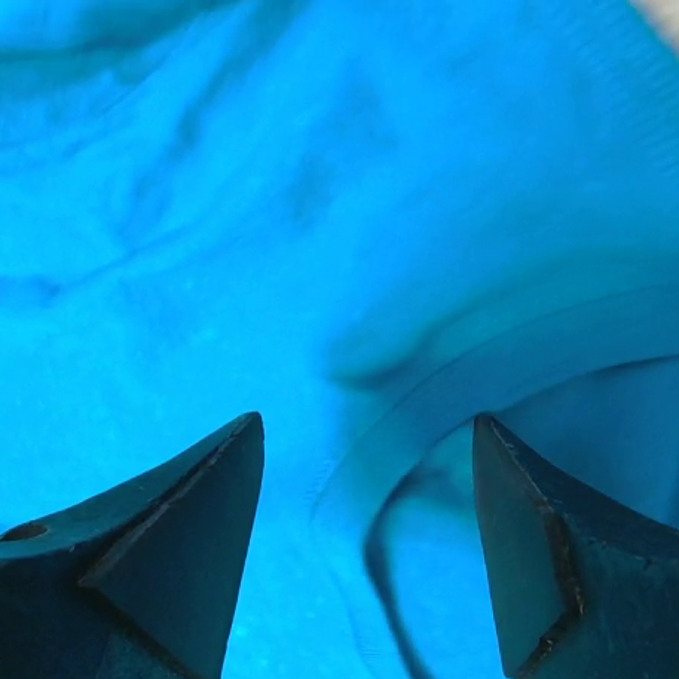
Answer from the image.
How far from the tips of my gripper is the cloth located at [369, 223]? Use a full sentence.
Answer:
The Euclidean distance from the gripper fingertips to the cloth located at [369, 223] is 2.0 in.
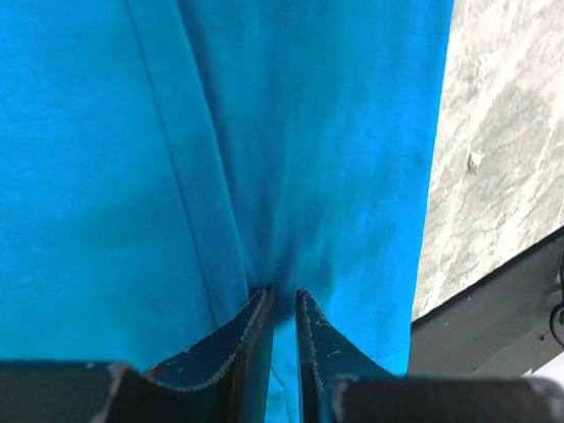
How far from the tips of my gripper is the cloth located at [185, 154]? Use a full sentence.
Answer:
The Euclidean distance from the gripper fingertips to the cloth located at [185, 154] is 2.4 in.
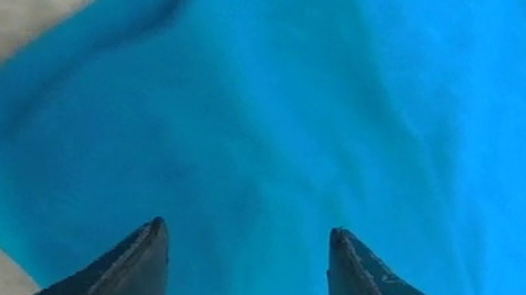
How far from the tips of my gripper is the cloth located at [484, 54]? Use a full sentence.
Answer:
The Euclidean distance from the gripper fingertips to the cloth located at [484, 54] is 4.6 in.
